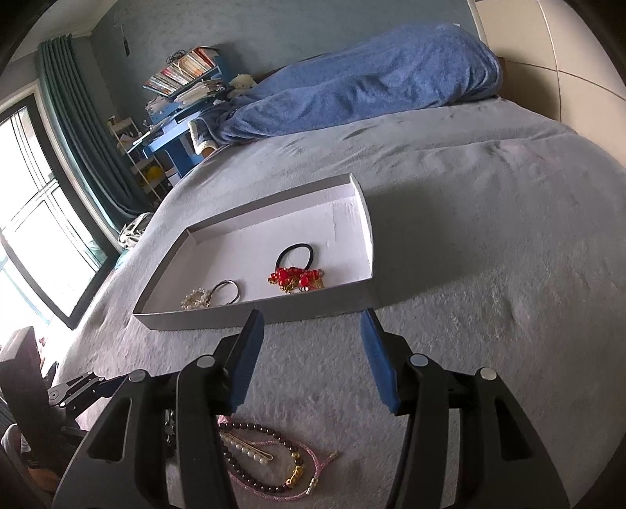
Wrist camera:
[INFO] the point at [423, 399] distance from viewpoint: 5.7 centimeters
[INFO] the point at [268, 244] camera range: 31.1 centimeters
[INFO] Euclidean the point at [471, 253]–the point at [267, 153]: 68.1 centimeters
[INFO] the point at [437, 125]-to-point at [263, 82] depth gap: 57.9 centimeters
[INFO] the point at [471, 253] depth (from camera): 18.8 centimeters
[INFO] the point at [267, 153] distance from viewpoint: 71.2 centimeters
[INFO] camera depth of the point at [403, 68]: 67.2 centimeters
[INFO] straight-line distance the point at [437, 125] to the point at [423, 399]: 63.4 centimeters
